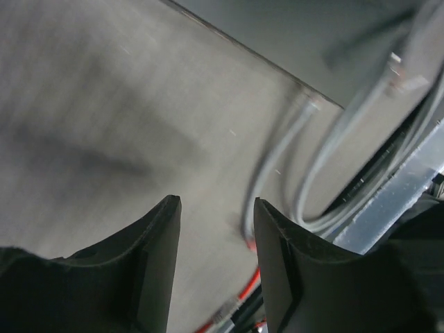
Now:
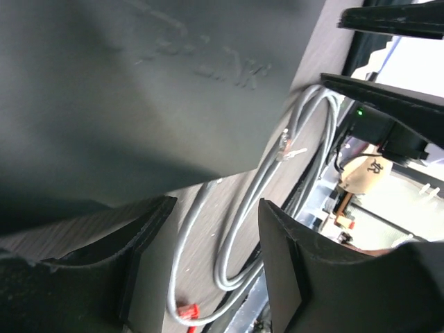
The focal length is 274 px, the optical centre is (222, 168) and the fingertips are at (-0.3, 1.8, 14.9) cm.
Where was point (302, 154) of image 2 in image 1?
[412, 92]
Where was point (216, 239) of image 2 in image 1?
[280, 179]
